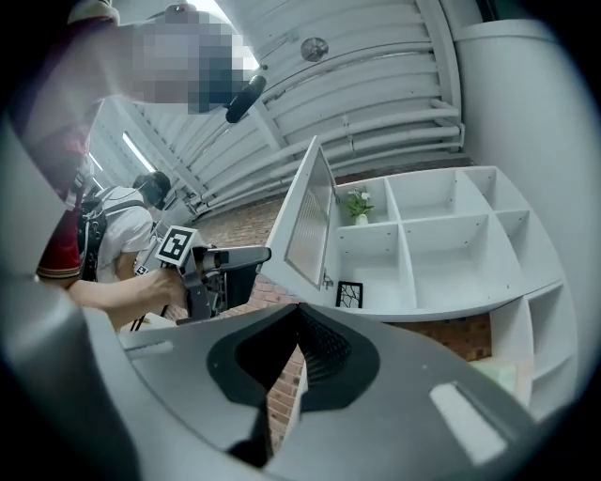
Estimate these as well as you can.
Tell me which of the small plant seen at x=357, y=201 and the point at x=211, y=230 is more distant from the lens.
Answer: the point at x=211, y=230
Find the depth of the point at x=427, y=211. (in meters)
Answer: 0.665 meters
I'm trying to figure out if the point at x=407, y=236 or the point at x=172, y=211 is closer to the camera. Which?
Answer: the point at x=407, y=236
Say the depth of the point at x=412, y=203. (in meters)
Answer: 0.704 meters
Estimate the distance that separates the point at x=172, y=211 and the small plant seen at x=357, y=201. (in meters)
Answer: 4.008 meters
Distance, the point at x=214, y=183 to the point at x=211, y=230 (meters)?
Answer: 0.906 meters
